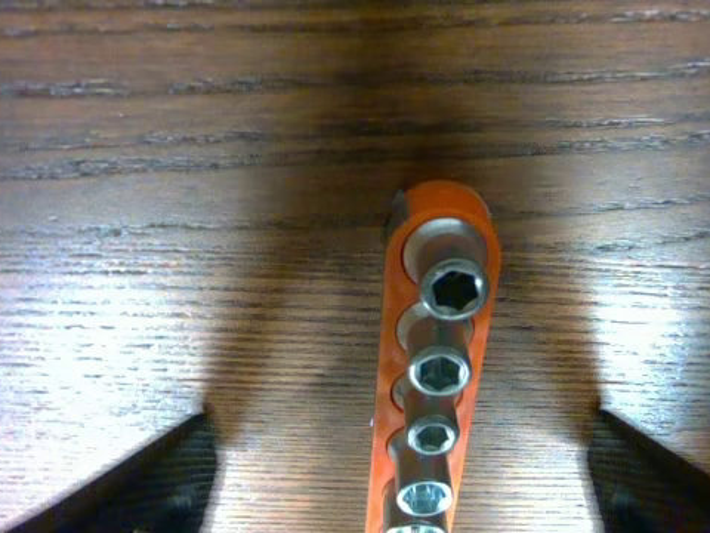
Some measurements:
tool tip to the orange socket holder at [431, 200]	0.052 meters
